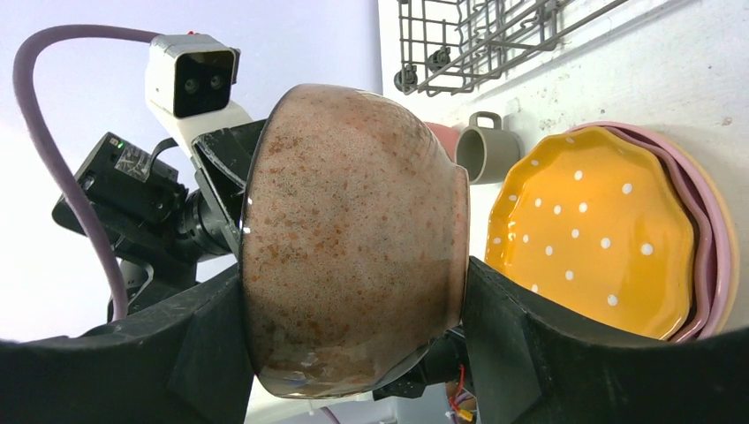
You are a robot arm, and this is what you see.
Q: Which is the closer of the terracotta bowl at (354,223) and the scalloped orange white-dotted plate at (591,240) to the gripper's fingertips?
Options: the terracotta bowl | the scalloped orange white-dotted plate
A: the terracotta bowl
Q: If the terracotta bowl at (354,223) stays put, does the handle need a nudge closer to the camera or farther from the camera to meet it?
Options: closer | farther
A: closer
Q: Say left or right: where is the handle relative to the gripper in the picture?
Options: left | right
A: right
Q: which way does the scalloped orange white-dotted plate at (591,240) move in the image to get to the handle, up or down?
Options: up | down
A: up
